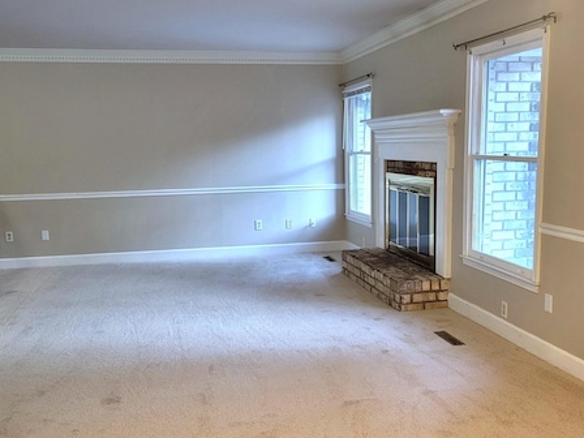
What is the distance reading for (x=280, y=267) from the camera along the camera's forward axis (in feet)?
20.9

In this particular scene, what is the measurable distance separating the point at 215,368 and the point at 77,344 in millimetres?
1135

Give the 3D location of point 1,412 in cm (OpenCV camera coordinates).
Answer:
(-152, 101, 295)

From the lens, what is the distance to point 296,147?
284 inches

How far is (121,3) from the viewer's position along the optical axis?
4.38m

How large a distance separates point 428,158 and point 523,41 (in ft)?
4.73

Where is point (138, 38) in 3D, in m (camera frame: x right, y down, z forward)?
(-1.59, -1.87, 5.87)

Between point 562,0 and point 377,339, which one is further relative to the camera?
point 377,339

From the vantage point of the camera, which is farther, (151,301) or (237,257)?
(237,257)

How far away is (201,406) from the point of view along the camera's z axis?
299cm

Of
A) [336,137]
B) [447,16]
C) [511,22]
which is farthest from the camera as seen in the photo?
[336,137]

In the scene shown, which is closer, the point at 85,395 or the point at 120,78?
the point at 85,395

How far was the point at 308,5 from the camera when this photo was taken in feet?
15.2

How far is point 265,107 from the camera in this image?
23.2 ft

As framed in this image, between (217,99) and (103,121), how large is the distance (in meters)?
1.37

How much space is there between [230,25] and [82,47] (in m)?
2.04

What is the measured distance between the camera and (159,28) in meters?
5.36

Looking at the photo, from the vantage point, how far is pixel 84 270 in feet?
21.0

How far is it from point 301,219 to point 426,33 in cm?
308

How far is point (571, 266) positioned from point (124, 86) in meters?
5.22

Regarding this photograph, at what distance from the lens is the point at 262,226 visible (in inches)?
284

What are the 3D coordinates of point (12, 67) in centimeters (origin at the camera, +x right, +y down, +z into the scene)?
(-316, -171, 635)

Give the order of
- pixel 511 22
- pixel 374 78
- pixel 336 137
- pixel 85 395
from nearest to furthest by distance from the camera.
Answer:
pixel 85 395 < pixel 511 22 < pixel 374 78 < pixel 336 137
